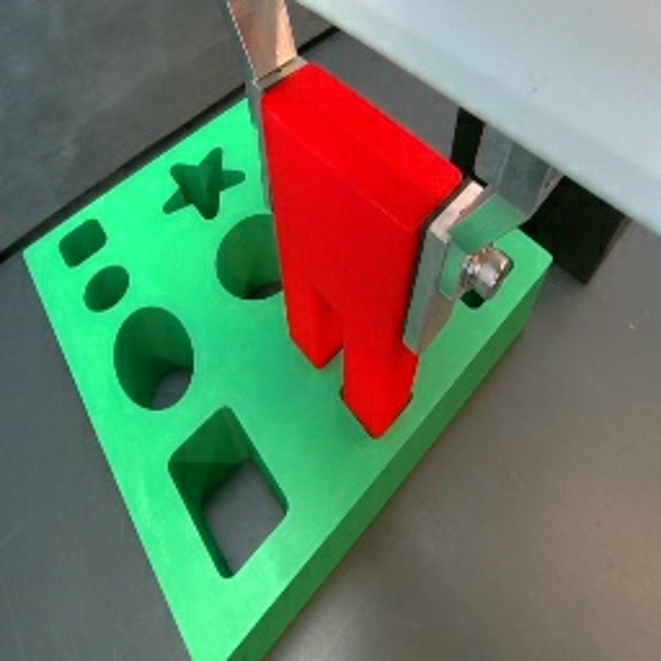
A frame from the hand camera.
Input: When you look at this picture and think about how far things are from the camera, which would you say is nearer, the point at <404, 112> or the point at <380, 489>?
Output: the point at <380, 489>
Input: Depth comparison between the point at <101, 584> and the point at <158, 491>: which is farther?
Output: the point at <101, 584>
Input: Depth reading at the point at <349, 592>? (in centimetres)
Output: approx. 20 cm
Input: Estimate the camera's range to the point at <210, 336>. (in centimetres)
Output: approx. 22 cm
Input: Tell me the distance from the viewpoint to the point at <329, 626>. (in centimetres)
Output: approx. 20 cm
Input: Straight-line distance, the point at <158, 491> to the point at <101, 584>? (in centimetres)
Output: approx. 7 cm
